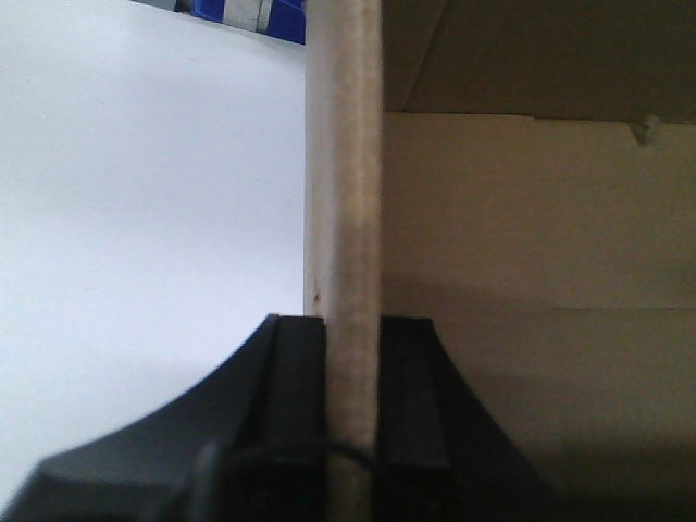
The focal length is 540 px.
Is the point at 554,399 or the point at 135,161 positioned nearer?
the point at 554,399

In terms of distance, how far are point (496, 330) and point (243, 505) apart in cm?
26.4

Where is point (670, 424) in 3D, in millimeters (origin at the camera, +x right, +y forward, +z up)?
(193, 311, -108)

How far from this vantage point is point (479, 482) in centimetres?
6.6

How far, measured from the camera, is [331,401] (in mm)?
84

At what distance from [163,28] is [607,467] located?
23.99 inches

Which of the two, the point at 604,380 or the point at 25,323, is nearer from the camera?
the point at 604,380

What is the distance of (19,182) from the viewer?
479 mm

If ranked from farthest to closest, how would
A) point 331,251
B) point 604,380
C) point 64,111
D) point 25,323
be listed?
1. point 64,111
2. point 25,323
3. point 604,380
4. point 331,251

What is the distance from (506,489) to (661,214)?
33.2 cm

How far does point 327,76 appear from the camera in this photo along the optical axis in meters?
0.093

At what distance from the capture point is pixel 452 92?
1.066 feet

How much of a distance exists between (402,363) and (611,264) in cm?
26.9

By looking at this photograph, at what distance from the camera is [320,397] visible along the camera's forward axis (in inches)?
3.32

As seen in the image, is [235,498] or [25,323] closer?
[235,498]

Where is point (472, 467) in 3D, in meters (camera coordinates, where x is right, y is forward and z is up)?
(0.018, 0.070, -0.030)

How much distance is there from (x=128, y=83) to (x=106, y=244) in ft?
0.692

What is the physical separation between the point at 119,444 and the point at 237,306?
1.322ft

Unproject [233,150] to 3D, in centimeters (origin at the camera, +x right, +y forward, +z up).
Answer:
(-10.7, 56.2, 9.1)

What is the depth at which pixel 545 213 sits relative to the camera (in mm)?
319

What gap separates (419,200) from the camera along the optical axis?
0.327 m

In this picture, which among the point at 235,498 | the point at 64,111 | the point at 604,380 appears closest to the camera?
the point at 235,498

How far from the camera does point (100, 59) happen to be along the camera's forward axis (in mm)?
584
